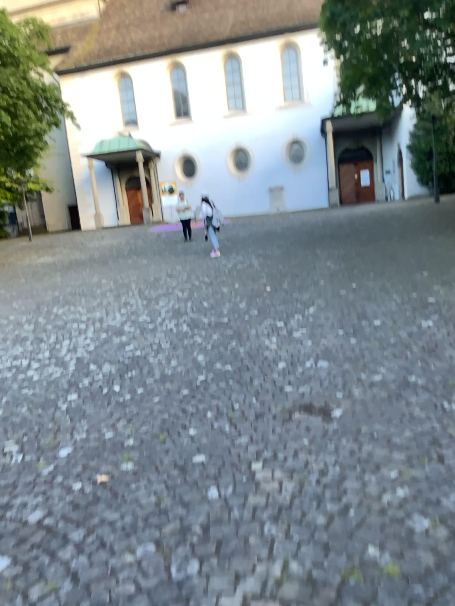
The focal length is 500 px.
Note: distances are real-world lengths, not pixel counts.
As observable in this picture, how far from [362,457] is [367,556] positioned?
0.84m

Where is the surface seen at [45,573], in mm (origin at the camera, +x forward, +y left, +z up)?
(2041, 740, -1129)

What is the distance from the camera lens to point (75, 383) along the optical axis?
4.68 metres

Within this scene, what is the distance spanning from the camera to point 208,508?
238 centimetres

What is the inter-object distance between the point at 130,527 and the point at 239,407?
1.50 meters

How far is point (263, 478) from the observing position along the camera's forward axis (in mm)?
2615

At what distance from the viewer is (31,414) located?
159 inches

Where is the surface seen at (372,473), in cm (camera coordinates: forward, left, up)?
(255, -74, -90)

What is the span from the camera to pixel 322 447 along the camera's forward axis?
2.90m

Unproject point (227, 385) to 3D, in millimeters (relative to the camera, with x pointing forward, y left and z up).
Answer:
(4137, -9, -741)

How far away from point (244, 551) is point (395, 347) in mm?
2929

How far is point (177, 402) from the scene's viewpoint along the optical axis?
153 inches

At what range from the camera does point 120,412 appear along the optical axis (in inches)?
151

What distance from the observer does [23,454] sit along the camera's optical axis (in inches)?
129

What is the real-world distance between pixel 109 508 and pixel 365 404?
1.85 metres

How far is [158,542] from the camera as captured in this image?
7.08 ft
